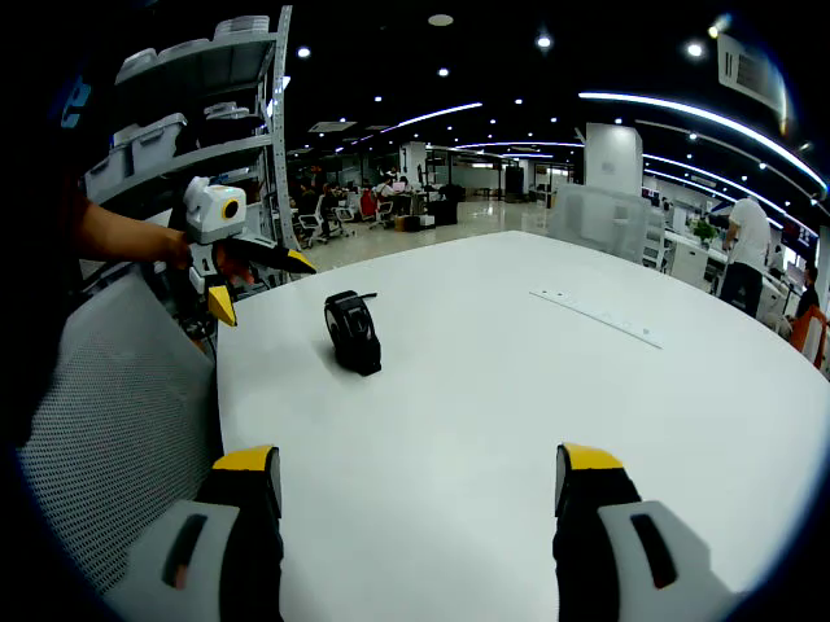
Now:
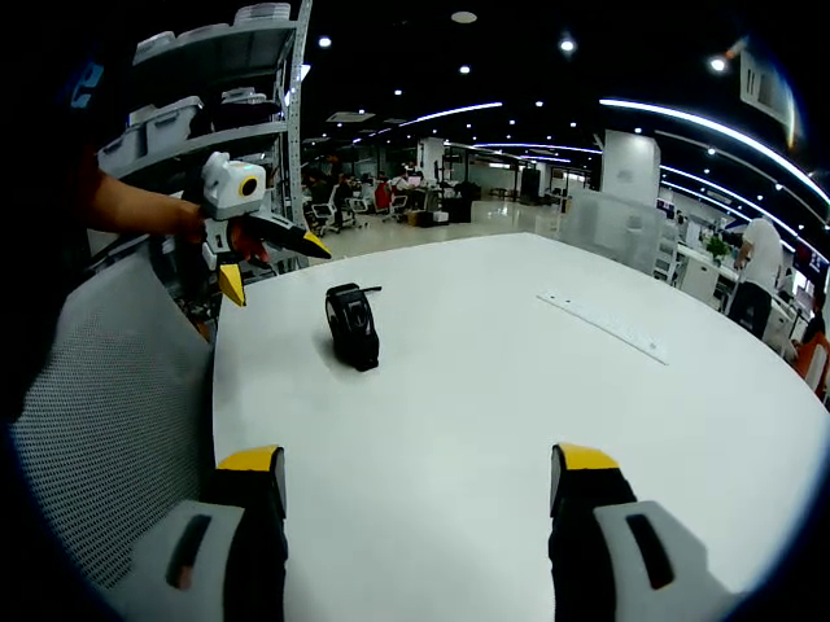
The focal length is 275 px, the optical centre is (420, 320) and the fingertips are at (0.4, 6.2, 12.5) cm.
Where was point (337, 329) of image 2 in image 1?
[338, 336]
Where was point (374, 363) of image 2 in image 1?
[376, 367]
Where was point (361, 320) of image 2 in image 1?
[361, 326]
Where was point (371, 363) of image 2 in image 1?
[374, 367]
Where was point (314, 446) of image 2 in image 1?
[316, 449]
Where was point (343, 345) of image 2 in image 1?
[344, 351]
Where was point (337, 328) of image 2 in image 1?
[338, 335]
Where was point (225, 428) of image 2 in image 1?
[231, 439]
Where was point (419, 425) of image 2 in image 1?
[425, 423]
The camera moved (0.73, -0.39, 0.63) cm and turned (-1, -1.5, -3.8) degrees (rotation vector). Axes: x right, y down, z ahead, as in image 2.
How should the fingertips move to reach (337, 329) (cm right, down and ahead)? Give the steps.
Same point in image 1: (338, 336)
Lens distortion: small
With the camera's turn undone = (338, 336) rotated by (1, 1.5, 3.8) degrees = (345, 326)
Disparity in x = 345 - 337 = 8 px, too small to triangulate
Depth ≈ 32.9 cm
Right of the camera ≈ -10.3 cm
Down from the camera ≈ 1.1 cm
Offset = (right, down, depth) - fingertips = (-10.3, 1.1, 32.9) - (0.4, 6.2, 12.5) = (-10.7, -5.1, 20.4) cm
Between the fingers? no
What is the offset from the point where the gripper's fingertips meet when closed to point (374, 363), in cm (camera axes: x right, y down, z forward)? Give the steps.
Same point in image 1: (376, 367)
Lens distortion: small
With the camera's turn undone = (376, 367) rotated by (1, 1.5, 3.8) degrees = (381, 359)
Disparity in x = 381 - 374 = 7 px, too small to triangulate
Depth ≈ 32.9 cm
Right of the camera ≈ -5.7 cm
Down from the camera ≈ 5.2 cm
Offset = (right, down, depth) - fingertips = (-5.7, 5.2, 32.9) - (0.4, 6.2, 12.5) = (-6.1, -1.0, 20.4) cm
Between the fingers? no
